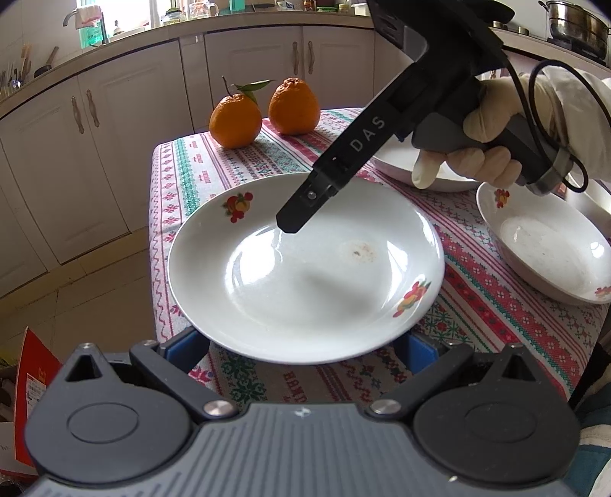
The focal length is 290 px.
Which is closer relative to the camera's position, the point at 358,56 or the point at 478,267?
the point at 478,267

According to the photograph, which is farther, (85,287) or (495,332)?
(85,287)

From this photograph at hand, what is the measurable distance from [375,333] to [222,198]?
15.9 cm

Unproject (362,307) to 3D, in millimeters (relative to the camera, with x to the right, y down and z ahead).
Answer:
(36, 30, 167)

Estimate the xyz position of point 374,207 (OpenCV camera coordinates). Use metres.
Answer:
(0.058, -0.040, 0.220)

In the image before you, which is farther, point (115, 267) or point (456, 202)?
point (115, 267)

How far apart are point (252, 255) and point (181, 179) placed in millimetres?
188

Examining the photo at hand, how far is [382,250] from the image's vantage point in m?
0.20

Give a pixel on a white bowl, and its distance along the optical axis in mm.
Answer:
[546, 252], 201 mm

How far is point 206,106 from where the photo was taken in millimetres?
890

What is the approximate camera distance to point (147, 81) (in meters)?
0.72

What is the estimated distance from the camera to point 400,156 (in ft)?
1.15

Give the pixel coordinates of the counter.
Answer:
(477, 306)

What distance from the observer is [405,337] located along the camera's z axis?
11.9 cm

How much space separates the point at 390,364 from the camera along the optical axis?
14.8cm

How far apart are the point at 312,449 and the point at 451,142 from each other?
0.19 metres

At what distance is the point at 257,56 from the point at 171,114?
38.1cm

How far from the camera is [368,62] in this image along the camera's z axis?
3.459 feet

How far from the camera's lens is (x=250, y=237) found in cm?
22.0

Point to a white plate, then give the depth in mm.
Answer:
(306,268), 195 mm
